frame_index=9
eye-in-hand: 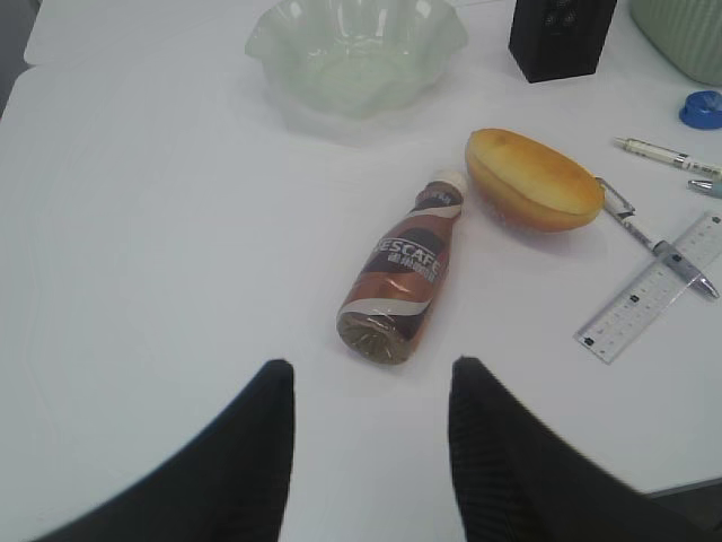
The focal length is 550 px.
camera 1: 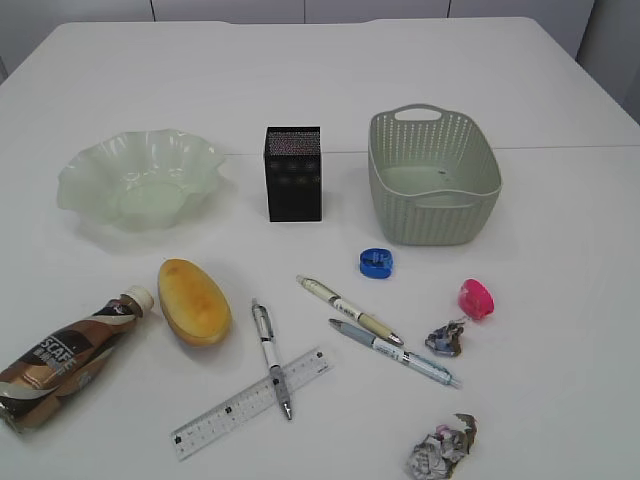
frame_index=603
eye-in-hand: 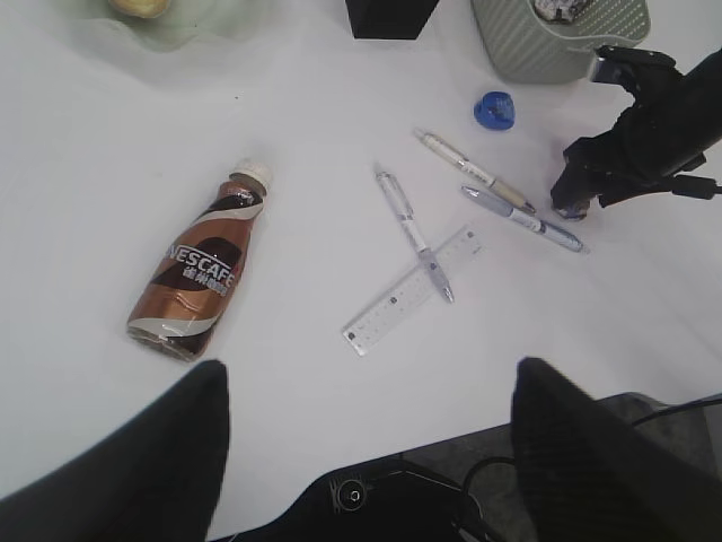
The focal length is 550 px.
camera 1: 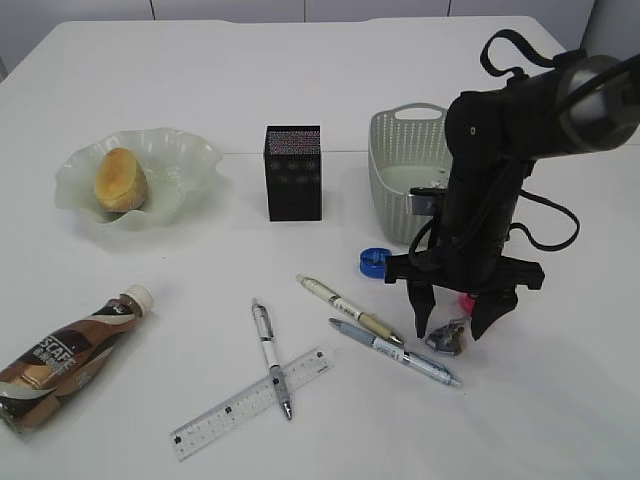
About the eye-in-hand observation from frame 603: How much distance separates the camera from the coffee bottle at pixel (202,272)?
397 millimeters

